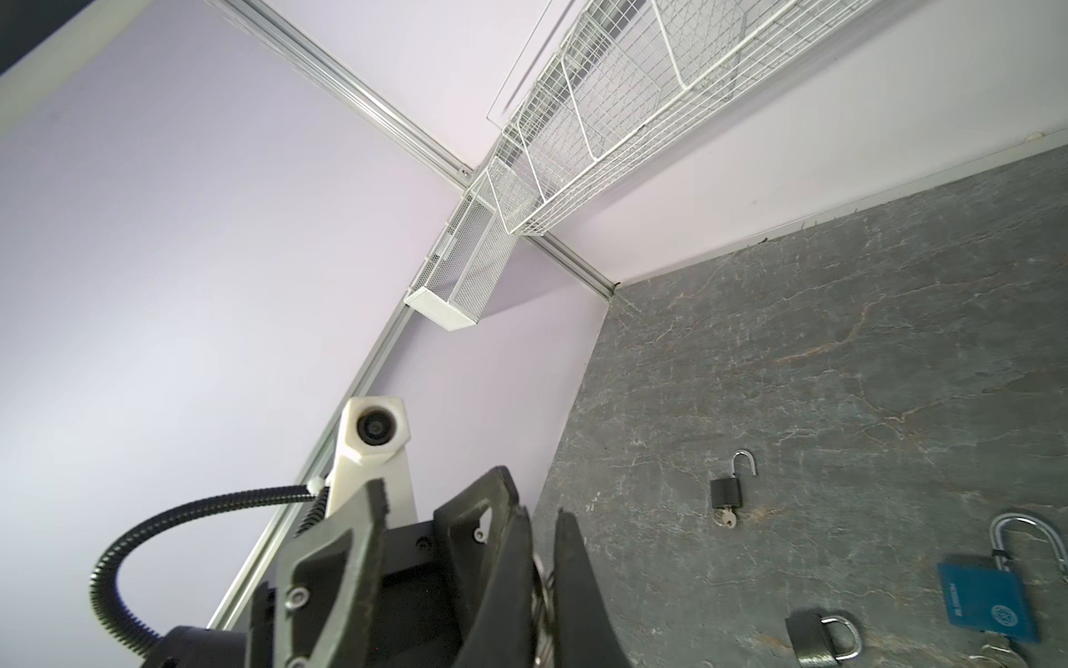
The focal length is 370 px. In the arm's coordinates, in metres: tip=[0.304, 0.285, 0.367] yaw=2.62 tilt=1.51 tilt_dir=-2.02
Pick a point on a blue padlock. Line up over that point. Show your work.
Blue padlock: pixel (984, 592)
Going straight down, the gripper lands: below the picture
Error right in the picture ≈ 0.036 m
Error up in the picture ≈ 0.062 m
Picture right, in the arm's axes = (cos(yaw), sin(yaw)) = (cos(2.62), sin(2.62)) = (-0.867, 0.498)
Picture up, in the arm's axes = (-sin(yaw), cos(yaw)) = (-0.498, -0.867)
Move = error right × picture right + error up × picture up = 0.036 × (-0.867, 0.498) + 0.062 × (-0.498, -0.867) = (-0.062, -0.036) m
Goal = tip + move = (0.304, 0.285) + (-0.062, -0.036) = (0.242, 0.249) m
Distance to move = √((-0.062)² + (-0.036)²) = 0.072 m
Already lined up (within 0.02 m)? 0.072 ≥ 0.02, so no
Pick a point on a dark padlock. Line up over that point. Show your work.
Dark padlock: pixel (725, 485)
Going straight down, the gripper lands: below the picture
Error right in the picture ≈ -0.093 m
Error up in the picture ≈ 0.213 m
Picture right, in the arm's axes = (cos(yaw), sin(yaw)) = (cos(2.62), sin(2.62)) = (-0.867, 0.498)
Picture up, in the arm's axes = (-sin(yaw), cos(yaw)) = (-0.498, -0.867)
Move = error right × picture right + error up × picture up = -0.093 × (-0.867, 0.498) + 0.213 × (-0.498, -0.867) = (-0.025, -0.231) m
Goal = tip + move = (0.304, 0.285) + (-0.025, -0.231) = (0.279, 0.054) m
Distance to move = √((-0.025)² + (-0.231)²) = 0.232 m
Already lined up (within 0.02 m)? 0.232 ≥ 0.02, so no
